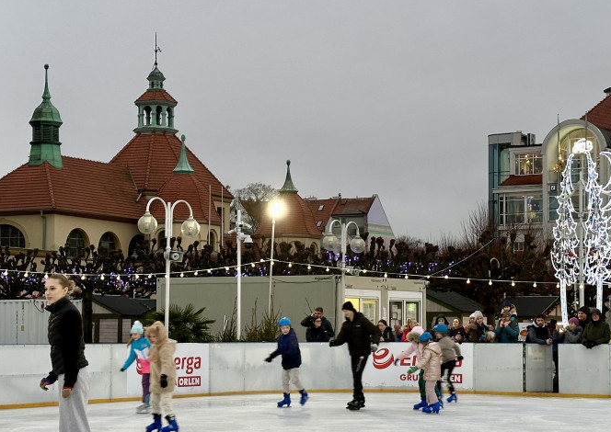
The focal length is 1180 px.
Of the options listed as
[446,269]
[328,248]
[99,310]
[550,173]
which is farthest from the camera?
[550,173]

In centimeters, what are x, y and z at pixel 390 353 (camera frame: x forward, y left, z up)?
(2585, -187, -303)

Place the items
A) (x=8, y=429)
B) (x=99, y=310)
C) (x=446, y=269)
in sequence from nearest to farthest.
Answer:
(x=8, y=429)
(x=99, y=310)
(x=446, y=269)

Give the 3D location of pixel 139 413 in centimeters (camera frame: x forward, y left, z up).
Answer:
(1893, 268, -319)

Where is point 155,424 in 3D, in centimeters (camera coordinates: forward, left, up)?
(1533, 197, -272)

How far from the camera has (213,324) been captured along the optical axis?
1287 inches

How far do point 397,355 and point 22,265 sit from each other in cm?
2999

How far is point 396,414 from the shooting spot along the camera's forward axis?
18.6 m

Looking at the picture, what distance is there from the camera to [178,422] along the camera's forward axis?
675 inches

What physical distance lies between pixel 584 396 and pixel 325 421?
339 inches

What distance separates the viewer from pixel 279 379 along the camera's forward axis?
25.3 m

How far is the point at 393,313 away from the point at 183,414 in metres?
16.3

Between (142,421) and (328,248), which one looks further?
(328,248)

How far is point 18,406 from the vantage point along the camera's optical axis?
20603mm

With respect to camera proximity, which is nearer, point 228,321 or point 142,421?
point 142,421

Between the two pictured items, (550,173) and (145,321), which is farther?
(550,173)

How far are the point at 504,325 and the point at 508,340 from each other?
13.1 inches

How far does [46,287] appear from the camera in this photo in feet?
29.8

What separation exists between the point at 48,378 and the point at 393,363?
17.1 m

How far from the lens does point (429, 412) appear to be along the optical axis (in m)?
19.2

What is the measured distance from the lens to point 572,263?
42.5 m

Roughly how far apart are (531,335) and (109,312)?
76.1 feet

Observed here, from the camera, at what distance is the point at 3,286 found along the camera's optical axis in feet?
162
